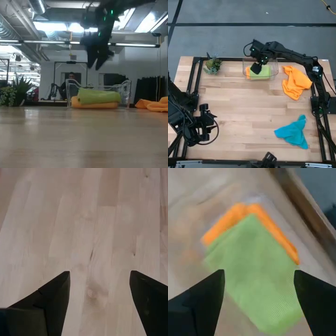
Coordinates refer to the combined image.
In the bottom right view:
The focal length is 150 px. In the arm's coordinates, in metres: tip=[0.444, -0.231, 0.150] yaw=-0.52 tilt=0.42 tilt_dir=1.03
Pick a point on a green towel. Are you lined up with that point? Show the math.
Green towel: pixel (255, 269)
Where the gripper would land: (255, 270)
Gap right in the picture ≈ 0.000 m
Gap up in the picture ≈ 0.001 m
Picture right, in the arm's axes = (cos(yaw), sin(yaw)) = (cos(-0.52), sin(-0.52)) = (0.868, -0.497)
Picture up, in the arm's axes = (-sin(yaw), cos(yaw)) = (0.497, 0.868)
Move = gap right × picture right + gap up × picture up = 0.000 × (0.868, -0.497) + 0.001 × (0.497, 0.868) = (0.000, 0.001) m
New position = tip + move = (0.444, -0.231) + (0.000, 0.001) = (0.444, -0.230) m
Distance to move = √(0.000² + 0.001²) = 0.001 m
Lined up (within 0.02 m)? 0.001 < 0.02, so yes
